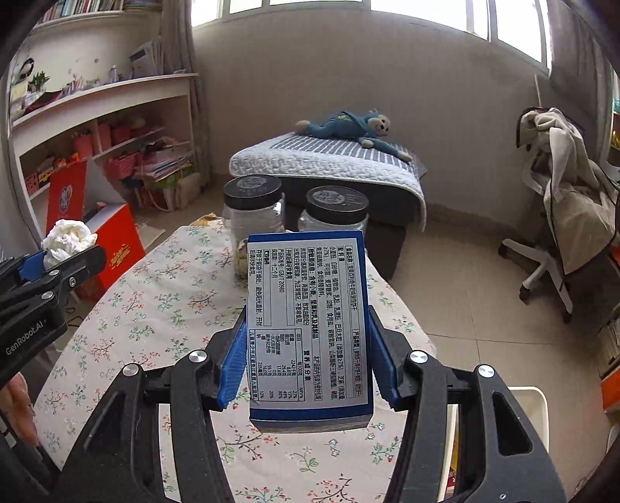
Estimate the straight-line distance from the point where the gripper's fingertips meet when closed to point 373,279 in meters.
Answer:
0.324

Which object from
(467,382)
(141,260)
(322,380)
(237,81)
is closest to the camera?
(467,382)

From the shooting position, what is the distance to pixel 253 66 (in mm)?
921

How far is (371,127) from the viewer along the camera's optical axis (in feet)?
2.554

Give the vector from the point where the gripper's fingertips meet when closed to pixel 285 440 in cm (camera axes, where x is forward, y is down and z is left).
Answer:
(8.2, 17.9, 3.0)

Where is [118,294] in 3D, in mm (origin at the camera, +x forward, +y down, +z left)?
(357, 82, 382)

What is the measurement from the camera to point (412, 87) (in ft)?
2.706

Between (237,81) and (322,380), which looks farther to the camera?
(237,81)

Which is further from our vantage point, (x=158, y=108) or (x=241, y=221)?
(x=158, y=108)

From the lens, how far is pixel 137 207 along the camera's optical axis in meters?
1.206

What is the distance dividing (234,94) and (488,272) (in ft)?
5.022

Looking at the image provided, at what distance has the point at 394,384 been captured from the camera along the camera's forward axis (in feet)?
0.225

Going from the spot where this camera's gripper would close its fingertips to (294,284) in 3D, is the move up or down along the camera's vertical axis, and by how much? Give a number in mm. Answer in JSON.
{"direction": "up", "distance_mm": 23}

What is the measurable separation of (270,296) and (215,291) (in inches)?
12.73

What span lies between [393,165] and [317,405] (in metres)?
0.629

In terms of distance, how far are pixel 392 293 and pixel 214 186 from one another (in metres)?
1.317

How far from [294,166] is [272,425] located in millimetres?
611

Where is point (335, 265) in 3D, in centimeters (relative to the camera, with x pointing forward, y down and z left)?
(10.8, 0.6, -1.1)

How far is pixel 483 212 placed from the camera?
1061 millimetres

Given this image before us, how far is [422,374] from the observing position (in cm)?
6.7

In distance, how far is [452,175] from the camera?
1016 mm

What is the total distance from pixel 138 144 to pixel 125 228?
729 mm

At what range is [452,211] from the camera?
43.93 inches

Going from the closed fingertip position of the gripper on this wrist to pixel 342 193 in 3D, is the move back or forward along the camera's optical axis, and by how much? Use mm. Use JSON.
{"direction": "forward", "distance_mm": 226}

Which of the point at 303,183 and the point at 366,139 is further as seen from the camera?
the point at 366,139

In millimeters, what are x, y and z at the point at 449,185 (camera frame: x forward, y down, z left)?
(1053, -347, -716)

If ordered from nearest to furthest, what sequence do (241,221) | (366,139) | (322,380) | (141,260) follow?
1. (322,380)
2. (241,221)
3. (141,260)
4. (366,139)
